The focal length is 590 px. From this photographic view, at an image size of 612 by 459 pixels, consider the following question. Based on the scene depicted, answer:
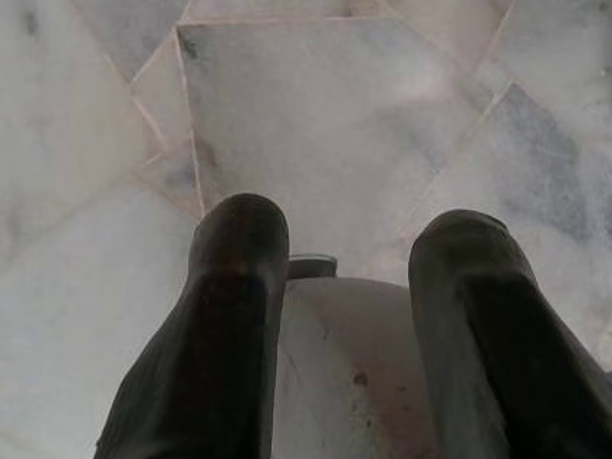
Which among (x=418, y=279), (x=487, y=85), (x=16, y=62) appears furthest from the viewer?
(x=487, y=85)

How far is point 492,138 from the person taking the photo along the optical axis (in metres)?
0.677

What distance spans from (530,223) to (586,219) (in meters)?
0.073

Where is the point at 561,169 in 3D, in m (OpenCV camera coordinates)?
(0.303, -0.072, 0.690)

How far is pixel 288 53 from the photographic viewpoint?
0.642m

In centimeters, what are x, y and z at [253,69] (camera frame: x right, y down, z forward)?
(-5.7, -17.5, 63.6)

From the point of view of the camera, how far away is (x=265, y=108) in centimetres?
63.8

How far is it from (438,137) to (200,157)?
270 millimetres

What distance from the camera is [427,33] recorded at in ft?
2.184

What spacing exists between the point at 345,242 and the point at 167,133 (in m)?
0.227

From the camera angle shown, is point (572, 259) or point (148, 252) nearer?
point (148, 252)

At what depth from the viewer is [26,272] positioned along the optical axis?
23.94 inches

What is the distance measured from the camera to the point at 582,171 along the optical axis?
695 mm

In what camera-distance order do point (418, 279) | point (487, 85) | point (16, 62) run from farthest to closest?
point (487, 85)
point (16, 62)
point (418, 279)

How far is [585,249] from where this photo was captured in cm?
69.6

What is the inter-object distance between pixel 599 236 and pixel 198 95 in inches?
19.58

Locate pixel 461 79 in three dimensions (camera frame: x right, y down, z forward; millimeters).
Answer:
(180, -173, 671)

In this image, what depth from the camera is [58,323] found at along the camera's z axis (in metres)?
0.612

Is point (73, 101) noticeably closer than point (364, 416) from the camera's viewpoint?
No

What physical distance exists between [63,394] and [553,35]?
2.247 feet

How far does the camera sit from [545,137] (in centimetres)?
68.7

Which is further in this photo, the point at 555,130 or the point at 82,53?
the point at 555,130

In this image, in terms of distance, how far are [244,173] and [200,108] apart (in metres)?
0.084
